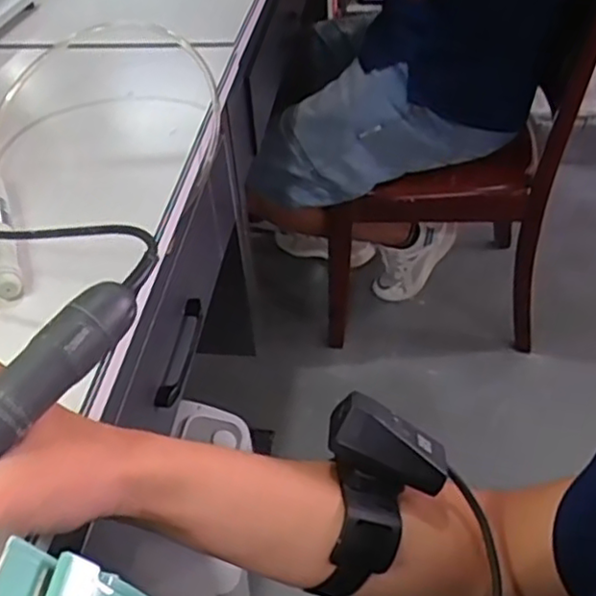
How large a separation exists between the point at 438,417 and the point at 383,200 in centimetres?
51.1

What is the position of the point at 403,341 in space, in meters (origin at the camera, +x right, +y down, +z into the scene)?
(0.246, 0.102, 1.576)

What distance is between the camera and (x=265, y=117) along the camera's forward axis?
1.27 meters

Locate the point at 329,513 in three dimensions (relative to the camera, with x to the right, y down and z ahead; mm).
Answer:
(17, 118, 368)

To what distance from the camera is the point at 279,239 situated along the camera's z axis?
6.306 ft

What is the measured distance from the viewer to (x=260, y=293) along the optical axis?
162.2cm

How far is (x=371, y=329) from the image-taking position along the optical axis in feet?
5.24

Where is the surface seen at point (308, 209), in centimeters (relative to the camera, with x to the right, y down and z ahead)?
(2.0, -17.3, 130.8)

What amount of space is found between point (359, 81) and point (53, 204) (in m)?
0.93

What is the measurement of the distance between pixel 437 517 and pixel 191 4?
857 mm

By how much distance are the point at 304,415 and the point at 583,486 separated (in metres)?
1.13

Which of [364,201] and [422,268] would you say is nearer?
[364,201]

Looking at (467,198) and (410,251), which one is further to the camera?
(410,251)

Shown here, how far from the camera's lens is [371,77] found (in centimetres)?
130.1

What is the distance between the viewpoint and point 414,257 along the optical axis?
163.7 centimetres

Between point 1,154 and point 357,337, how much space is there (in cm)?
112.0

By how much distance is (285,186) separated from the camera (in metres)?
1.29

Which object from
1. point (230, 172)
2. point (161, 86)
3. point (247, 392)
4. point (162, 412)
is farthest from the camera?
point (247, 392)

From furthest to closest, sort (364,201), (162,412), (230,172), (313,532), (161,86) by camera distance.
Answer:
1. (364,201)
2. (230,172)
3. (161,86)
4. (162,412)
5. (313,532)

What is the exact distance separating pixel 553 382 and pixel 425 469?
1.24 m

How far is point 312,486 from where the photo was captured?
373 millimetres

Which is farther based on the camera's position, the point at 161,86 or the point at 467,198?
the point at 467,198

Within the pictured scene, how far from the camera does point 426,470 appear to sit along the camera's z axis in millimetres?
380
